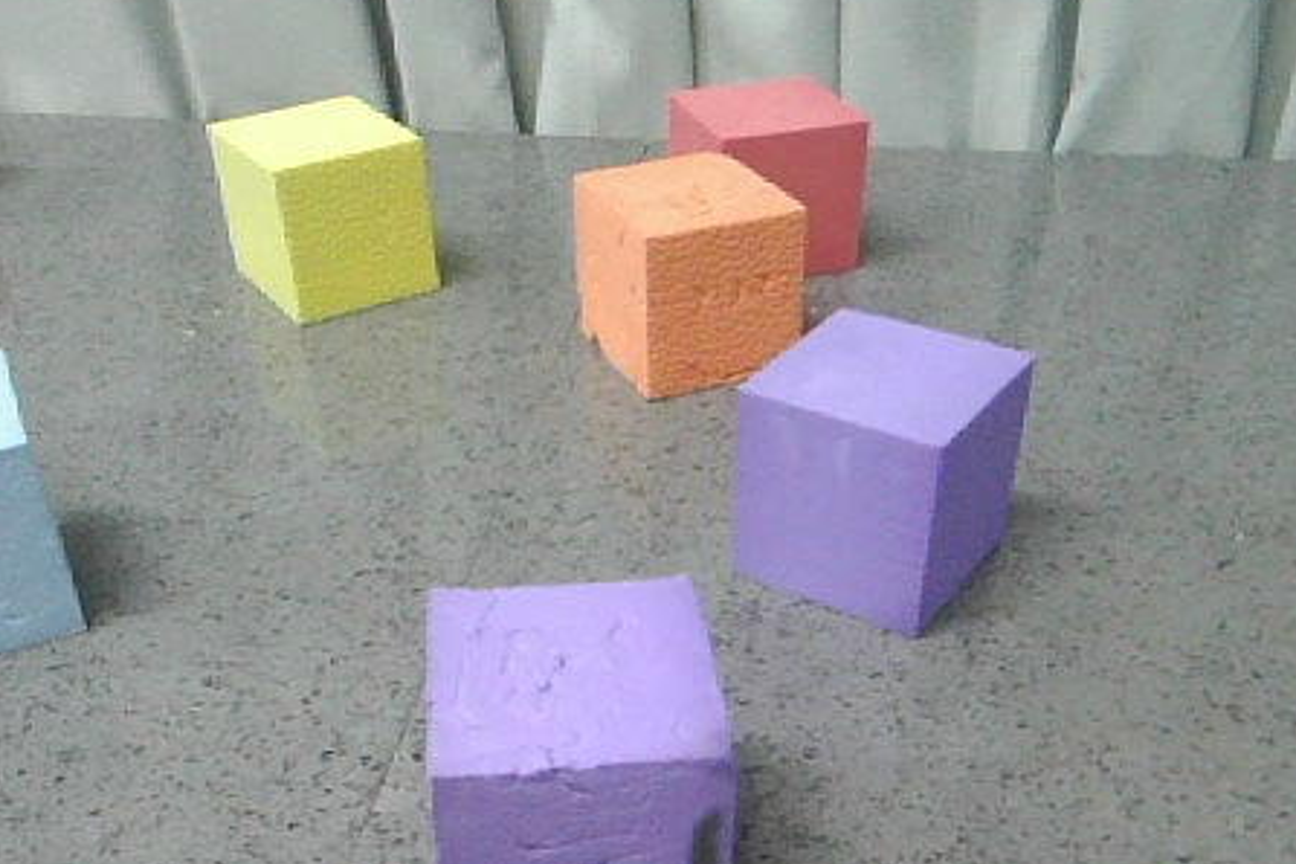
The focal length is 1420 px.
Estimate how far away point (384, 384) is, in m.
0.509
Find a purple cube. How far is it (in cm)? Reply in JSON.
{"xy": [882, 427], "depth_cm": 36.0}
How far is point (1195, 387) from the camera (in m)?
0.501
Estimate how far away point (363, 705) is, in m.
0.369
